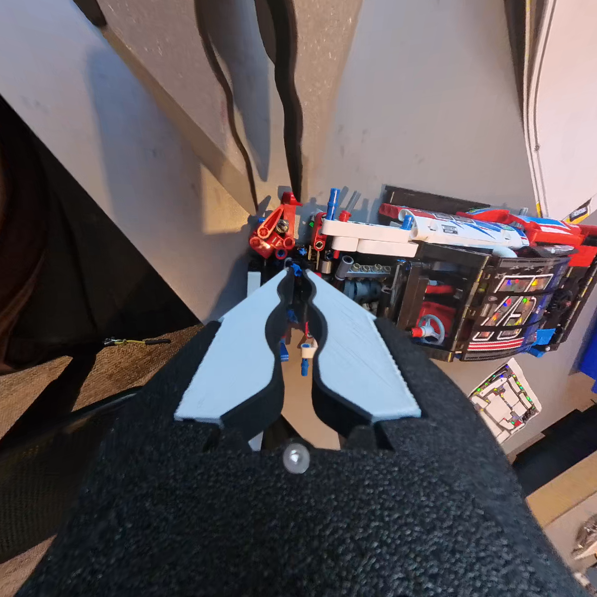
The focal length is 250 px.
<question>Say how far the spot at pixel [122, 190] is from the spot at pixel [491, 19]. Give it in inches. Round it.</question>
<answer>10 inches</answer>
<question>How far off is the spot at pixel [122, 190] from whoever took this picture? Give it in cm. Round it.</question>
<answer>14 centimetres</answer>
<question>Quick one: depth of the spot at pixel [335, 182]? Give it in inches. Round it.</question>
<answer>7 inches</answer>
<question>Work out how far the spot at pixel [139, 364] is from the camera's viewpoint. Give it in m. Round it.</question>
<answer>0.87 metres</answer>
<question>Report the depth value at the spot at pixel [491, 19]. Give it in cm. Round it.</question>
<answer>16 centimetres</answer>
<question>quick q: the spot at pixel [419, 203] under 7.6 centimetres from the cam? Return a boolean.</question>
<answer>false</answer>
